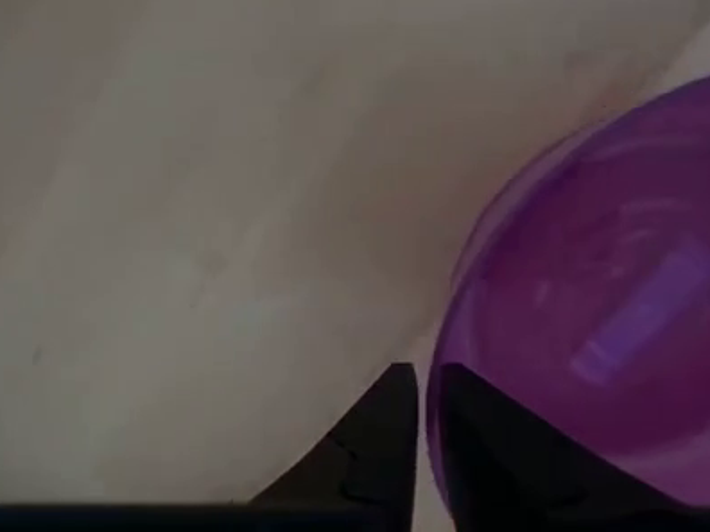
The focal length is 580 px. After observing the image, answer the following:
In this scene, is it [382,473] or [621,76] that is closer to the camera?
[382,473]

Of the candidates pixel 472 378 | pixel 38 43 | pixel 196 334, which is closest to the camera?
pixel 472 378

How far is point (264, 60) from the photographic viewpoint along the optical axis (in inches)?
5.15

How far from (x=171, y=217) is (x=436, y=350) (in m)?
0.07

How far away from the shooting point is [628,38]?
13.0 centimetres

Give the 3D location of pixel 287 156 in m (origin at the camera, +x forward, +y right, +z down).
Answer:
(0.137, -0.015, -0.025)

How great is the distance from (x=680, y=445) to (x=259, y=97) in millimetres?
141

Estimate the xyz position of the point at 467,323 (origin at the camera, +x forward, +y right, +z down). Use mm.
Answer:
(144, 28, 14)

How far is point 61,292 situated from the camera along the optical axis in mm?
148

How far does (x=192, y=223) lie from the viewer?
14.2cm

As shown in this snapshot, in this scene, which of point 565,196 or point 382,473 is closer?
point 382,473

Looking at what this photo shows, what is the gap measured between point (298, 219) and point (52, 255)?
0.199ft

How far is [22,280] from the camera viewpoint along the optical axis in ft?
0.48

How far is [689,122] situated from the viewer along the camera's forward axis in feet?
0.42

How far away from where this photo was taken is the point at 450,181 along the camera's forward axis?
0.14 metres

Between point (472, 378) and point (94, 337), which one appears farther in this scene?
point (94, 337)

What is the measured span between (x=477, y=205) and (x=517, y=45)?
3.7cm

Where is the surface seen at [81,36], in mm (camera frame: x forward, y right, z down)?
(129, -59, -49)

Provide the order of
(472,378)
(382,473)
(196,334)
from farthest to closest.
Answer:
(196,334)
(472,378)
(382,473)

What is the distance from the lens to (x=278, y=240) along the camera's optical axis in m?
0.14

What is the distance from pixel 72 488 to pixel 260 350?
0.07 m

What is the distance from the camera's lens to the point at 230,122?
135mm

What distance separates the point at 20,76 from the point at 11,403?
8.5 centimetres
